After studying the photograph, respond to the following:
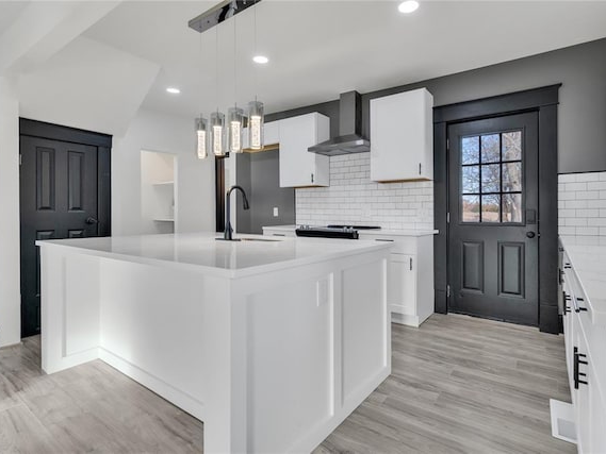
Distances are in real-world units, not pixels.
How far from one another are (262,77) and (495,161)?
8.29 feet

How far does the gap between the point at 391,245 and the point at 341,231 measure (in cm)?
131

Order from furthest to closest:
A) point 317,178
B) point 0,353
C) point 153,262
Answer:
point 317,178, point 0,353, point 153,262

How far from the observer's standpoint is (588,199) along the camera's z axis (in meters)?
2.92

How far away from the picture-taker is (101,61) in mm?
3203

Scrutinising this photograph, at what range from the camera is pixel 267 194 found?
5199 mm

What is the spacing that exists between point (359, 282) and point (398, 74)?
2.64m

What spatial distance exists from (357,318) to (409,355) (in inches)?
40.1

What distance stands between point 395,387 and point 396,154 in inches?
91.0

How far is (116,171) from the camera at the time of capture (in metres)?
4.37

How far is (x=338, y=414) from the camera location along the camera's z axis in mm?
1728

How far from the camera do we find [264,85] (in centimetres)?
401

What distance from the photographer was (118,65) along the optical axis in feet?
10.8

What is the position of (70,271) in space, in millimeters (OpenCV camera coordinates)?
(-1527, 294, 2354)

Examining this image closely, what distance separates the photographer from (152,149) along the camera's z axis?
4.93 meters

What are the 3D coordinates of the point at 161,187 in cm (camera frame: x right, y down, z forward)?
(-237, -66, 597)

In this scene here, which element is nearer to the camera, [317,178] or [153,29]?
[153,29]

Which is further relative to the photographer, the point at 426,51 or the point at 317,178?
the point at 317,178

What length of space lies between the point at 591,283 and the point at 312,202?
12.5ft

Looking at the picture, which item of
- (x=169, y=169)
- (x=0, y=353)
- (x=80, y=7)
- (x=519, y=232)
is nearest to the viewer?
(x=80, y=7)

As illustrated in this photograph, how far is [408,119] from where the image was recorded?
3.52m

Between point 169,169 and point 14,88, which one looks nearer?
point 14,88

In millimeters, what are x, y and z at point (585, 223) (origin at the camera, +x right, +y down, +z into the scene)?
(2384, -27, 2931)
